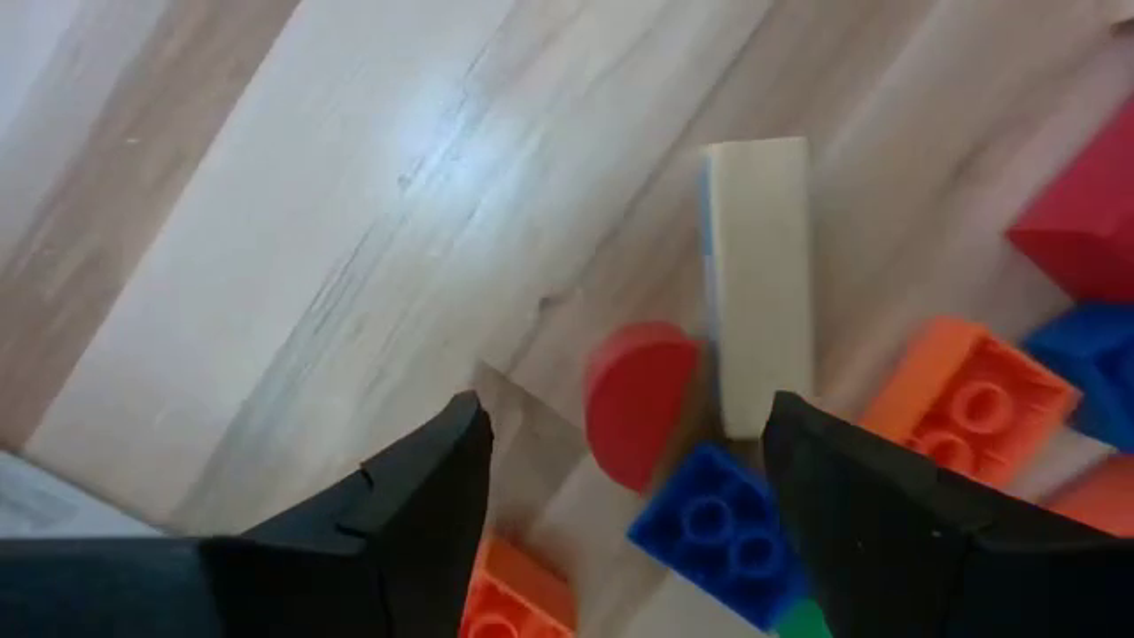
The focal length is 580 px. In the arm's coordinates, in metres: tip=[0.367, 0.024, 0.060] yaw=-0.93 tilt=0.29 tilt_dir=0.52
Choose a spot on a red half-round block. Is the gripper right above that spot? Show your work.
Red half-round block: at (633, 399)
Going straight down, the gripper lands at: (613, 401)
Error right in the picture: about 0.004 m
Error up in the picture: about 0.001 m
Picture right, in the arm's axes = (cos(yaw), sin(yaw)) = (cos(-0.93), sin(-0.93)) = (0.598, -0.802)
Picture up, in the arm's axes = (-sin(yaw), cos(yaw)) = (0.802, 0.598)
Move = error right * picture right + error up * picture up = 0.004 * (0.598, -0.802) + 0.001 * (0.802, 0.598) = (0.003, -0.003) m
New position = tip + move = (0.367, 0.024) + (0.003, -0.003) = (0.370, 0.021) m
Distance to move = sqrt(0.003^2 + (-0.003)^2) = 0.004 m
Lined up (within 0.02 m)? 0.004 < 0.02, so yes
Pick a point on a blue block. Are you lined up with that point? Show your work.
Blue block: at (713, 529)
Going straight down, the gripper lands at: (613, 401)
Error right in the picture: about 0.027 m
Error up in the picture: about -0.036 m
Picture right, in the arm's axes = (cos(yaw), sin(yaw)) = (cos(-0.93), sin(-0.93)) = (0.598, -0.802)
Picture up, in the arm's axes = (-sin(yaw), cos(yaw)) = (0.802, 0.598)
Move = error right * picture right + error up * picture up = 0.027 * (0.598, -0.802) + (-0.036) * (0.802, 0.598) = (-0.013, -0.043) m
New position = tip + move = (0.367, 0.024) + (-0.013, -0.043) = (0.354, -0.019) m
Distance to move = sqrt((-0.013)^2 + (-0.043)^2) = 0.045 m
Lined up (within 0.02 m)? 0.045 >= 0.02, so no
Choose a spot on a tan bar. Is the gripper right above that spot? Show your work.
Tan bar: at (759, 282)
Going straight down, the gripper lands at: (613, 401)
Error right in the picture: about 0.038 m
Error up in the picture: about 0.027 m
Picture right, in the arm's axes = (cos(yaw), sin(yaw)) = (cos(-0.93), sin(-0.93)) = (0.598, -0.802)
Picture up, in the arm's axes = (-sin(yaw), cos(yaw)) = (0.802, 0.598)
Move = error right * picture right + error up * picture up = 0.038 * (0.598, -0.802) + 0.027 * (0.802, 0.598) = (0.044, -0.014) m
New position = tip + move = (0.367, 0.024) + (0.044, -0.014) = (0.411, 0.010) m
Distance to move = sqrt(0.044^2 + (-0.014)^2) = 0.046 m
Lined up (within 0.02 m)? 0.046 >= 0.02, so no
